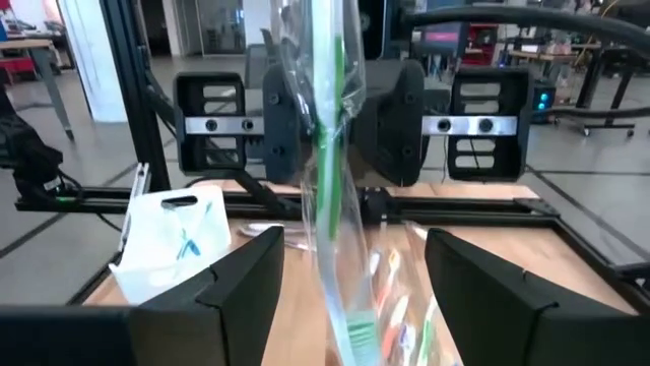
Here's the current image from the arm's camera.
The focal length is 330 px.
Operator: How far into the scene is point <478, 250>, counting from the camera in cm? Format: JSON
Robot: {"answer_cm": 8}
Operator: Depth estimate for point <37, 242>, please. Report lengths in cm. Format: JSON
Robot: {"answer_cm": 190}
Operator: What distance is point <81, 268> from the camera at in cm? Format: JSON
Robot: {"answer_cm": 171}
Operator: Report the depth value at point <590, 327>. Report lengths in cm. Format: JSON
Robot: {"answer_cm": 5}
Operator: I'm trying to figure out if point <441, 345> or point <250, 158> is closer to the camera. Which? Format: JSON
Robot: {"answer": "point <250, 158>"}
Operator: Give me the range from the camera to point <82, 164>. Report lengths in cm. Format: JSON
Robot: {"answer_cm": 287}
